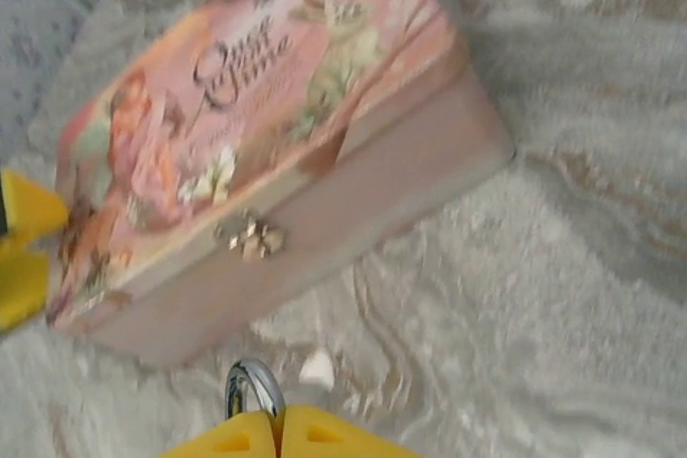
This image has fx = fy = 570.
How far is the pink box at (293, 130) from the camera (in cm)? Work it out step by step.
Actual size ≈ 23.2 cm
Endpoints: (61, 329), (440, 6)
Apparent size = √((440 - 61)² + (329 - 6)²) = 498 px
Depth = focal length · actual size / apparent size = 570 · 23.2 / 498 = 26.6 cm
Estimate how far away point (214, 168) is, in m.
0.27
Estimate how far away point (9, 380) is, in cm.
45.6
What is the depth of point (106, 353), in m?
0.40
